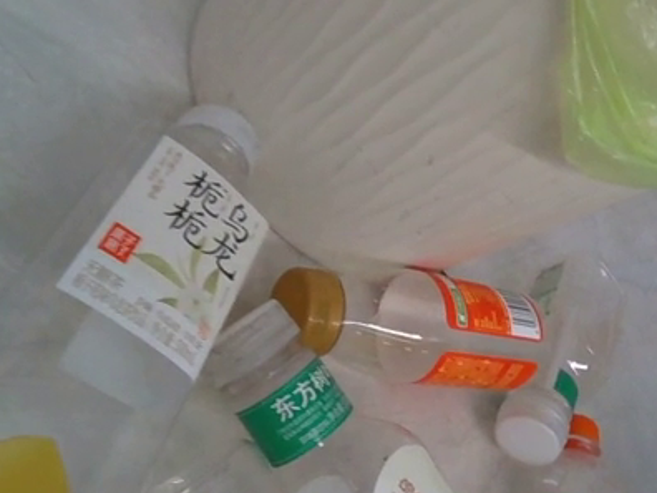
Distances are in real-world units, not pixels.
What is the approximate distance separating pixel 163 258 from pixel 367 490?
0.114 m

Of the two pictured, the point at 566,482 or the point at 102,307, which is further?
the point at 566,482

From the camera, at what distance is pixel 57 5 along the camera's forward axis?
12.30 inches

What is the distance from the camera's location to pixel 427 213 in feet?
0.974

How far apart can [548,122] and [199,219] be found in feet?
0.444

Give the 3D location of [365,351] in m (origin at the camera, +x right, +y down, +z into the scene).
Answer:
(0.018, 0.050, 0.317)

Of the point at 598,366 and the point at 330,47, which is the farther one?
the point at 598,366

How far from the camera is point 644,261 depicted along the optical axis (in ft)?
2.158

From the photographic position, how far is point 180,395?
23.1cm

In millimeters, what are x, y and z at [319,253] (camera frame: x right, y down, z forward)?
(-4, 3, 343)

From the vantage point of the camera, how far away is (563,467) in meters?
0.372

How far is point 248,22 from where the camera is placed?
30.4cm

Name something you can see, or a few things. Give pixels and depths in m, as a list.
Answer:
- white-label bottle (171,248): 0.242 m
- gold cap (312,309): 0.288 m

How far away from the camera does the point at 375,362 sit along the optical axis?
32.0 cm

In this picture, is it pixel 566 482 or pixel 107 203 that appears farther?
pixel 566 482

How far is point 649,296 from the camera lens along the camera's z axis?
0.630m

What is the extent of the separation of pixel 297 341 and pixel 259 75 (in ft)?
0.400

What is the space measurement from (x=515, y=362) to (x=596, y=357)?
0.341ft
